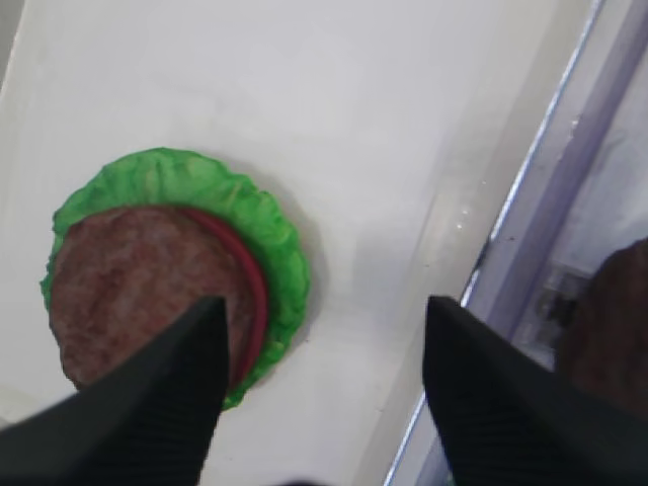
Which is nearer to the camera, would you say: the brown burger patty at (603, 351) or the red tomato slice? The brown burger patty, I think.
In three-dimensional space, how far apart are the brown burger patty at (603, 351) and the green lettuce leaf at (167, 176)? Roughly 182 millimetres in a straight line.
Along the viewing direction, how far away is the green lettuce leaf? 213 millimetres.
